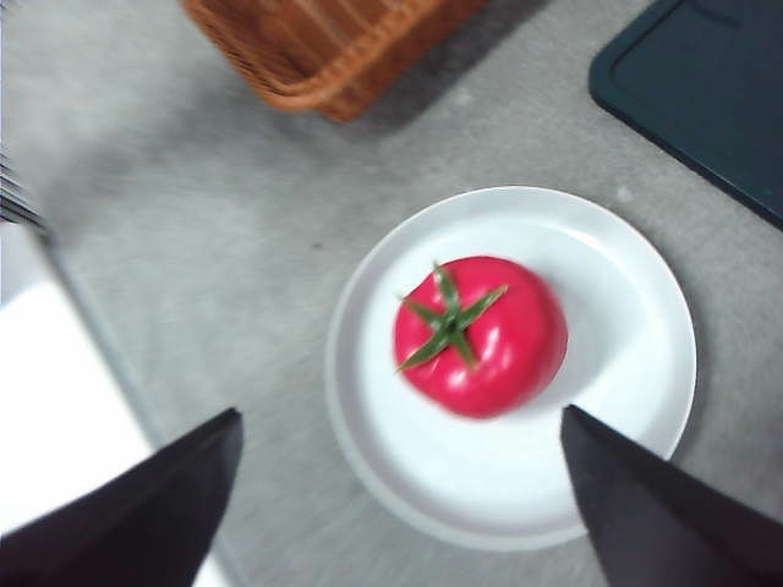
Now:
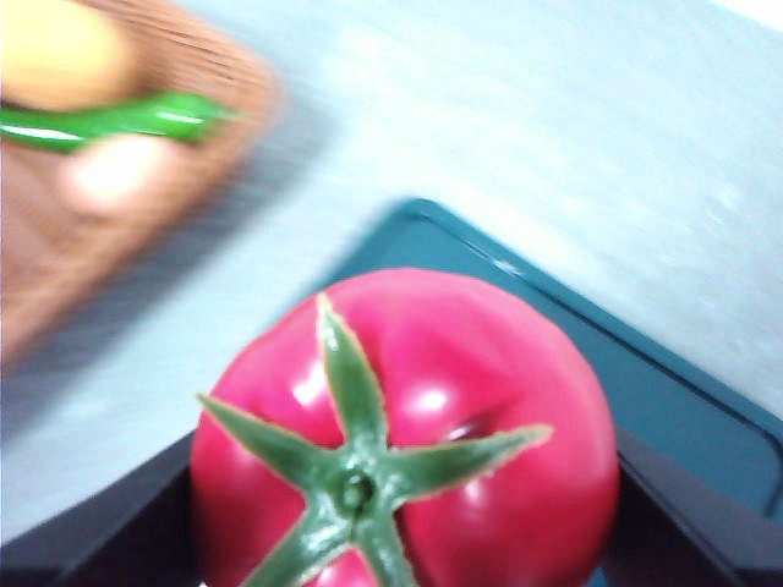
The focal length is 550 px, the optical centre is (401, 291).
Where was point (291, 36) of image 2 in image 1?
out of view
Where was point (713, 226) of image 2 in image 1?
out of view
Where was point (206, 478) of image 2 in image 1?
on the gripper
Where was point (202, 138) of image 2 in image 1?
out of view
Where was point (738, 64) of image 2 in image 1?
out of view
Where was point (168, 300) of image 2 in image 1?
[520, 21]
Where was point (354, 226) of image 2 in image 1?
out of view
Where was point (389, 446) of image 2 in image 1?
moved
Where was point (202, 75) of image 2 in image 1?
out of view
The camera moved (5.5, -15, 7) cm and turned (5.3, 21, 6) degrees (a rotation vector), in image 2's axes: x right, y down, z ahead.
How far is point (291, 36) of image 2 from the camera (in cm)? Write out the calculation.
Match in image 1: out of view, so can't triangulate
Depth ≈ 39.5 cm
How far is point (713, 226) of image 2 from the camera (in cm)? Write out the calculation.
Match in image 1: out of view, so can't triangulate
Depth ≈ 33.2 cm
